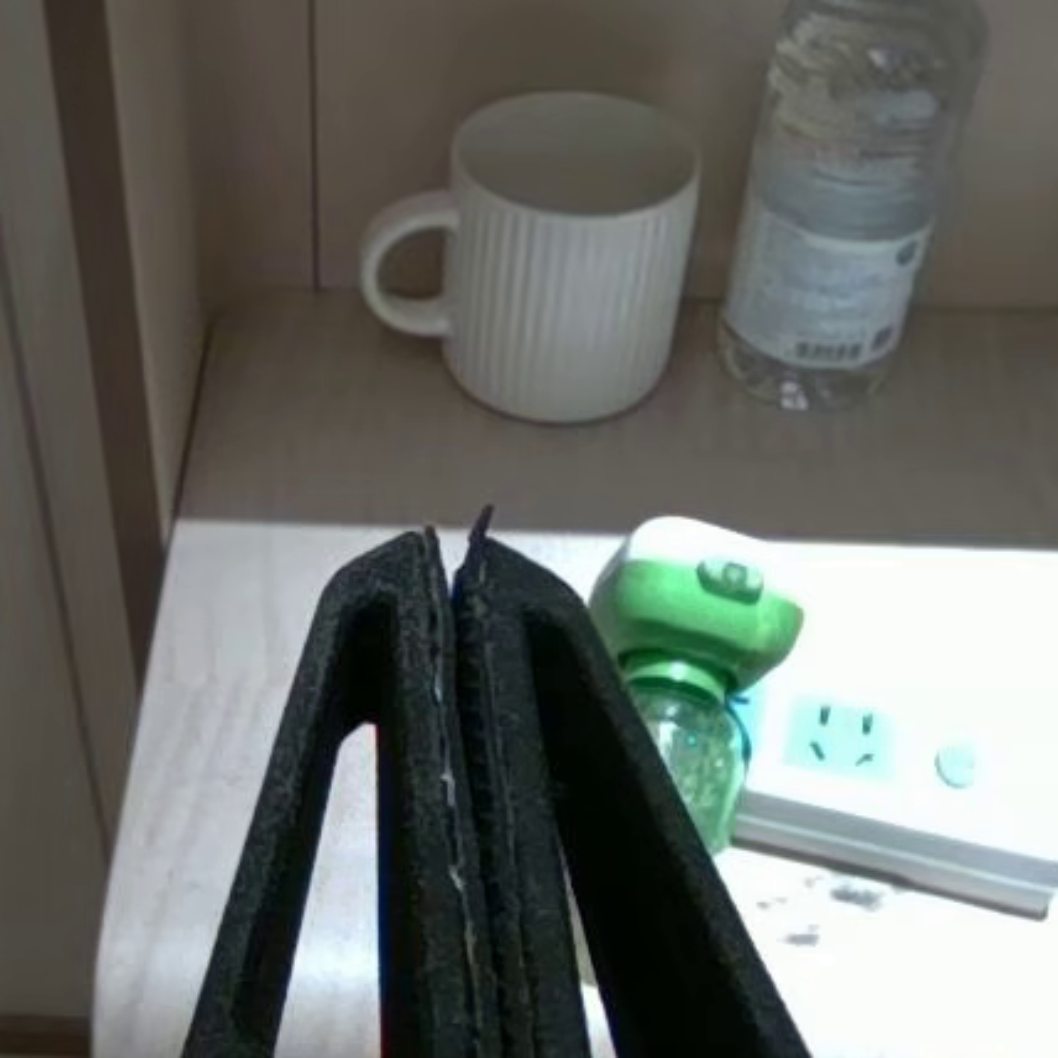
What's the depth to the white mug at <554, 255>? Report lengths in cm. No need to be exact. 58
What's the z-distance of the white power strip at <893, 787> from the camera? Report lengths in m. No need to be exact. 0.48
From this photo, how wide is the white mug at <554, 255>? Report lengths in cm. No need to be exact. 11
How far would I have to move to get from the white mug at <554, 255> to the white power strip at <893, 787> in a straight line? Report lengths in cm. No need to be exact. 22
